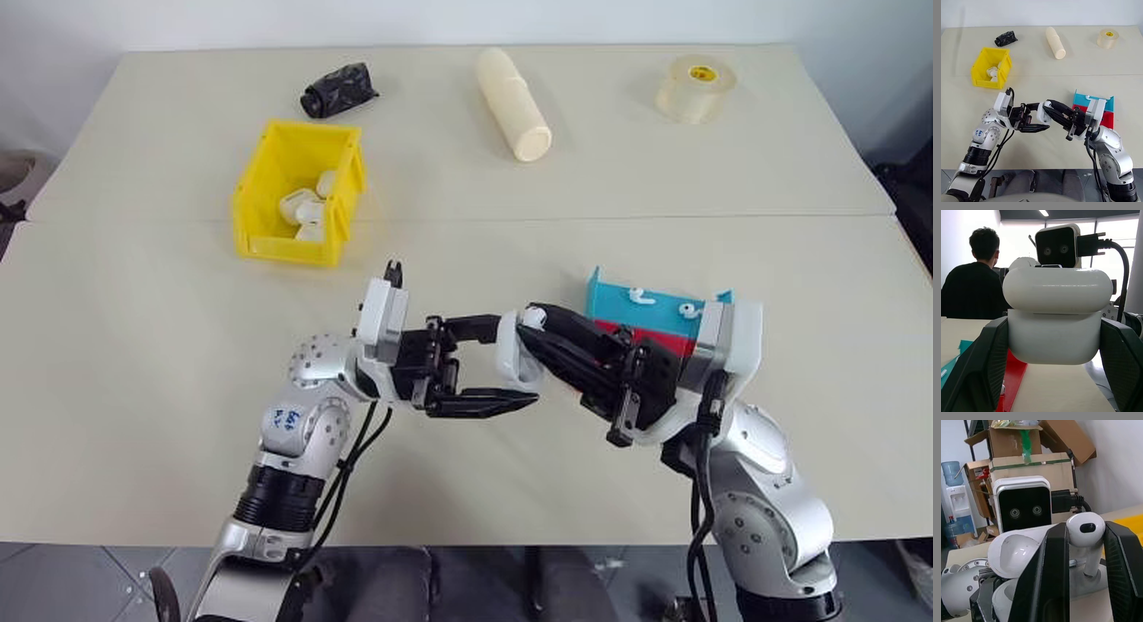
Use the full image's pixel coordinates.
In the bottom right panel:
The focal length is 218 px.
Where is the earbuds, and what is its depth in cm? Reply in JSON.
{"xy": [1085, 530], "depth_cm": 9.2}
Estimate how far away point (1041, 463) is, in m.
1.100
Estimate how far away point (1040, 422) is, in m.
1.102
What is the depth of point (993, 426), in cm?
97.0
